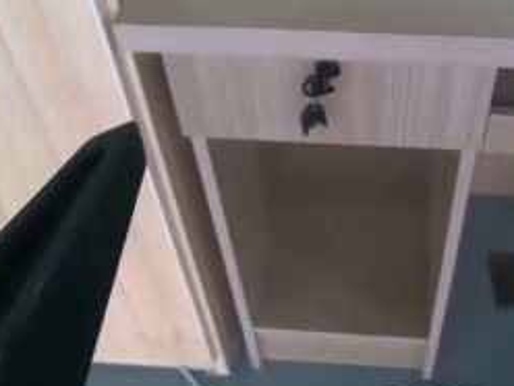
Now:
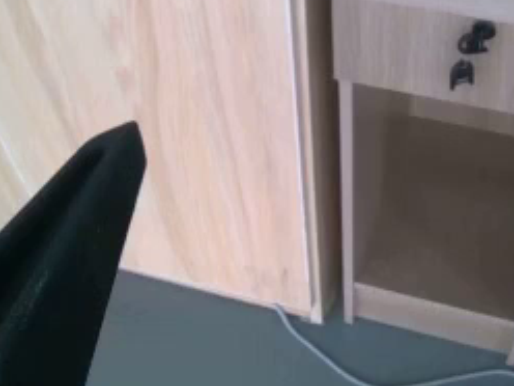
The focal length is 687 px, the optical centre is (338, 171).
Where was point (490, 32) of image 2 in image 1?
[334, 71]
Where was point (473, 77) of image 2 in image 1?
[326, 118]
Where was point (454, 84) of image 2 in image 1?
[307, 127]
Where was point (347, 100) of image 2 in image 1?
[204, 156]
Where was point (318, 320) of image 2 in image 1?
[224, 371]
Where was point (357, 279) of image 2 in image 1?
[256, 324]
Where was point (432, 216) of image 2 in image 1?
[324, 243]
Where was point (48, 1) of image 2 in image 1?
out of view
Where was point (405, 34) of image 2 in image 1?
[247, 82]
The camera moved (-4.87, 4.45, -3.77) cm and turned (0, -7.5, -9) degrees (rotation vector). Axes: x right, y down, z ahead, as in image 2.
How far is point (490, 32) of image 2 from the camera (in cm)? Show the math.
Same point in image 1: (334, 71)
Lens distortion: small
Without the rotation = (334, 71) rotated by (0, 7.5, 9) degrees = (440, 78)
Shift in x = 440 − 490 = -50 px
Pixels from centre = 440 − 338 = 102 px
Depth = (focal length × move right − pixels from centre × move ahead) ÷ shift = (687 × (-4.87) − 102 × (-3.77)) ÷ (-50) = (-3345.69 − (-384.54)) ÷ (-50) = -2961.15 ÷ (-50) = 59.2 cm
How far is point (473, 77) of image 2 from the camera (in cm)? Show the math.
Same point in image 1: (326, 118)
Lens distortion: small
Without the rotation = (326, 118) rotated by (0, 7.5, 9) degrees = (424, 123)
Shift in x = 424 − 473 = -49 px
Pixels from centre = 424 − 338 = 86 px
Depth = (focal length × move right − pixels from centre × move ahead) ÷ shift = (687 × (-4.87) − 86 × (-3.77)) ÷ (-49) = (-3345.69 − (-324.22)) ÷ (-49) = -3021.47 ÷ (-49) = 61.7 cm
